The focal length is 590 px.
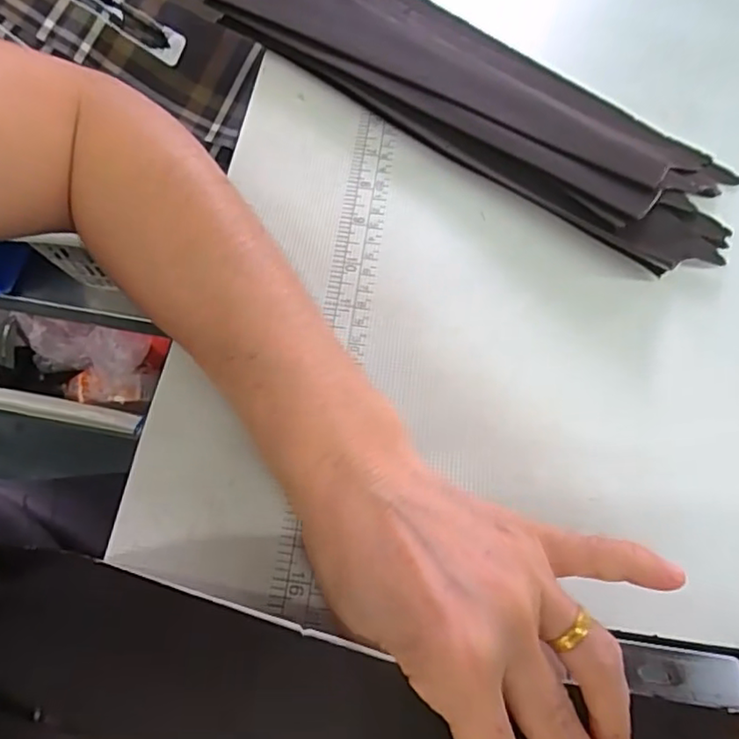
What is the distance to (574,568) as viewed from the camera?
0.202 meters

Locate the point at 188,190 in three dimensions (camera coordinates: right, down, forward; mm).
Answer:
(-75, -74, 242)

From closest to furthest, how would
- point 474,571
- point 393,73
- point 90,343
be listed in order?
1. point 474,571
2. point 393,73
3. point 90,343

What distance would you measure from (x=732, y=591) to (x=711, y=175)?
22.4 centimetres

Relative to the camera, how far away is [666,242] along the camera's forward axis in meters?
0.302

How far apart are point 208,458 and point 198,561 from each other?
0.139 feet

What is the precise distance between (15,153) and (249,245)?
9.7 centimetres

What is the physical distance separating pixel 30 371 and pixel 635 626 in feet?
3.178

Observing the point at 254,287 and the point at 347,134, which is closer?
the point at 254,287

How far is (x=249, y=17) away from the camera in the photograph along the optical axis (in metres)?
0.346

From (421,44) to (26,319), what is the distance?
2.373ft

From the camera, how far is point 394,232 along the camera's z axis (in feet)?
1.006

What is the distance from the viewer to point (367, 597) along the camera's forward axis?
187mm

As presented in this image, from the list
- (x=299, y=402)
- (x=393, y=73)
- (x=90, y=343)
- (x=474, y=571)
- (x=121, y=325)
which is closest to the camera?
(x=474, y=571)

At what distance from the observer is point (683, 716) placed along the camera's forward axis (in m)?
0.212

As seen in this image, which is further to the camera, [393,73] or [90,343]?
[90,343]

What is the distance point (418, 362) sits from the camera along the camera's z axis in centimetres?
27.6

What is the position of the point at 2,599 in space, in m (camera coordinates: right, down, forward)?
(-0.146, 0.091, 0.231)

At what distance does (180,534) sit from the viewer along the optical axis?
23.3cm

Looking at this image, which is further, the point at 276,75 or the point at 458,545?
the point at 276,75

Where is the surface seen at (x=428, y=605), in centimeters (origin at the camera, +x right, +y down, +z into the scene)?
(1.7, 6.9, 17.6)

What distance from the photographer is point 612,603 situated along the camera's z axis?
0.229m

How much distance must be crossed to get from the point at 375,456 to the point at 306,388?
0.036 meters
